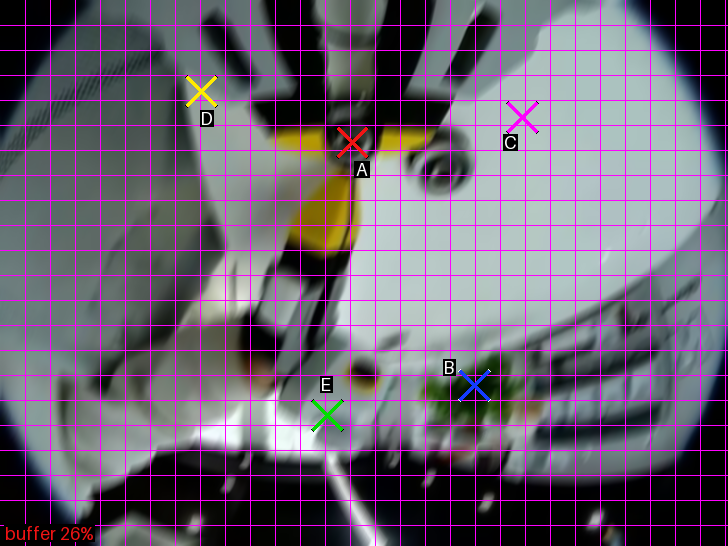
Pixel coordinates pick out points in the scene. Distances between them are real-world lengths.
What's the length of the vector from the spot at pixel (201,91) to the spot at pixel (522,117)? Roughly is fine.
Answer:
~8 in.
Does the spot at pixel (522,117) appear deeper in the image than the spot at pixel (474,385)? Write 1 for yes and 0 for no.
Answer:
0
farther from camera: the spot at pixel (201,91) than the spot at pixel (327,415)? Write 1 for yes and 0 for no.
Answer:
0
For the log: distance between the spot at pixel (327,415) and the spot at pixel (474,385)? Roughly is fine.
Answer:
~25 in.
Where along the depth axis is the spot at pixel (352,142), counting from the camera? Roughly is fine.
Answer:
~5 in.
